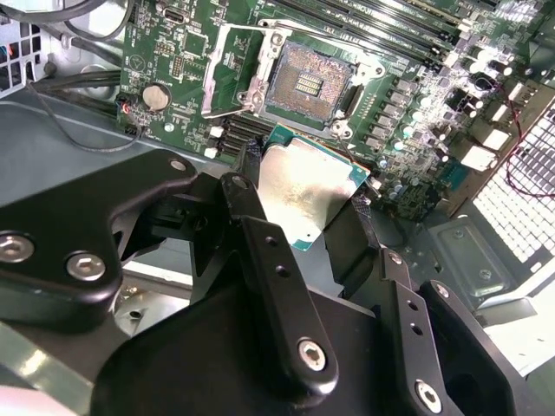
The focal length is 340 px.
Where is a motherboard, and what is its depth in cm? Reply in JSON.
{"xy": [394, 82], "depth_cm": 27.1}
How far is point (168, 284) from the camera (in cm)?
19.1
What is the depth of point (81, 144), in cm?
26.7
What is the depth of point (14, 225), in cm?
6.2
